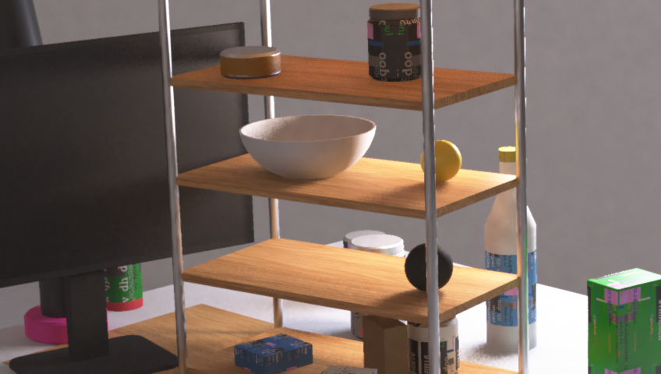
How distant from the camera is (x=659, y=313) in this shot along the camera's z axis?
8.525ft

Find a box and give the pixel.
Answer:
(273, 354)

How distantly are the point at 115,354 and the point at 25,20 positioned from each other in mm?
525

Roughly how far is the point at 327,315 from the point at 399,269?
0.360 metres

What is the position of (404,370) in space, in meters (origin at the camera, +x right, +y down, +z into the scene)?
(0.104, 0.255, 2.630)

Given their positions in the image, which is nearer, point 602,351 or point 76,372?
point 602,351

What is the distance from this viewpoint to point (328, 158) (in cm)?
259.7

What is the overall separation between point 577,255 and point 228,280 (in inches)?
138.30

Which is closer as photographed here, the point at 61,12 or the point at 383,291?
the point at 383,291

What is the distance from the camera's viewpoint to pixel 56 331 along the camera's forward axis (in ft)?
9.576

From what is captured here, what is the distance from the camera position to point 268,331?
2.912m

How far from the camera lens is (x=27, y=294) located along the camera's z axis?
654.3 centimetres

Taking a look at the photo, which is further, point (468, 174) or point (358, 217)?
point (358, 217)

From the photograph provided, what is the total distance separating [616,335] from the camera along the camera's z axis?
256.3 cm

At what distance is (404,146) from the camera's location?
616.5 cm

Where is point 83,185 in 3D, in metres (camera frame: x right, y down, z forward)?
(-0.360, -0.003, 2.750)

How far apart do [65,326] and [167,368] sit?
22.2 cm

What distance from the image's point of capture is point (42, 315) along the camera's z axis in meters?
2.958
